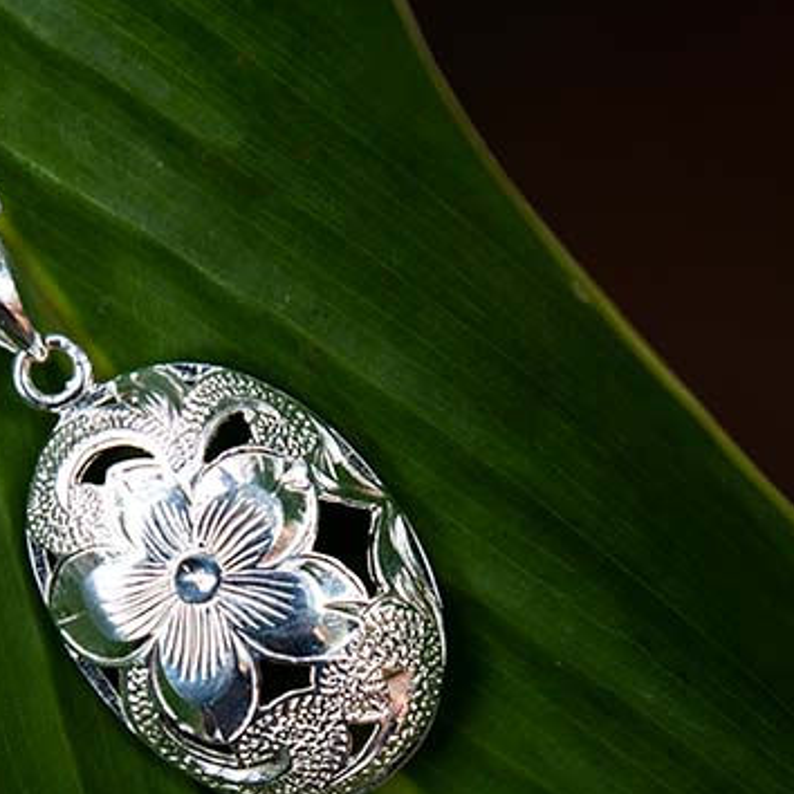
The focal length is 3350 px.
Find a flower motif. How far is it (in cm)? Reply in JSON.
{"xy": [207, 584], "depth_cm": 15.9}
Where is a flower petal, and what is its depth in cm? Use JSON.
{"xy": [294, 608], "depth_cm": 15.8}
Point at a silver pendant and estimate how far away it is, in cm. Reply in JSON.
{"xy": [218, 566], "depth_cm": 15.9}
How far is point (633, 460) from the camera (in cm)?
15.7
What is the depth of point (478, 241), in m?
0.16
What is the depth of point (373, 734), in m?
0.15
